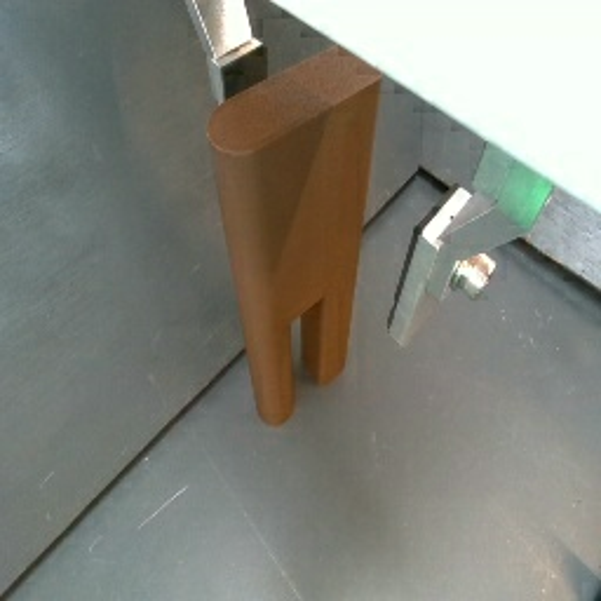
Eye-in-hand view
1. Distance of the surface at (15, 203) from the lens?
18.0 cm
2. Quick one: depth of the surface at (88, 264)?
19.7 cm
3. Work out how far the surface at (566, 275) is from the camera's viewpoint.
27.2 cm
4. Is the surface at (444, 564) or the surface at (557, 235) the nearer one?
the surface at (444, 564)
